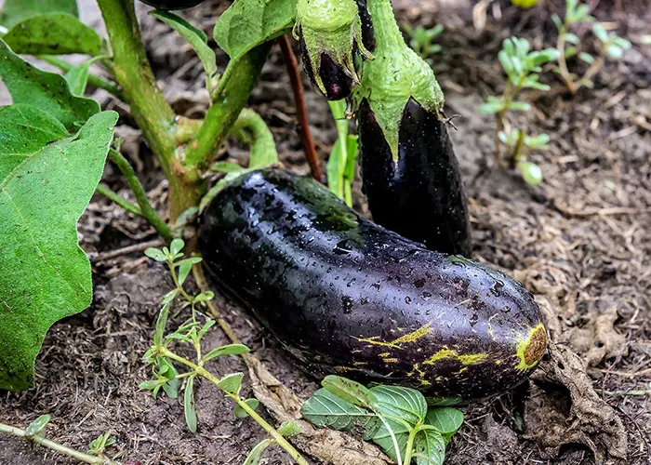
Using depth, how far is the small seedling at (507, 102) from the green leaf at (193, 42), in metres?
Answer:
0.246 m
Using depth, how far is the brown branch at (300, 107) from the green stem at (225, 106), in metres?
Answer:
0.068 m
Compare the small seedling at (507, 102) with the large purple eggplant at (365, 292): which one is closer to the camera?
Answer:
the large purple eggplant
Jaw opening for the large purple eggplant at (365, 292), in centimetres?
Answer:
7.5 cm
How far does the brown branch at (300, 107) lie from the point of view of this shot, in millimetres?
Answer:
639 mm
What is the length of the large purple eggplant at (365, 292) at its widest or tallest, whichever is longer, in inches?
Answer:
7.0 in
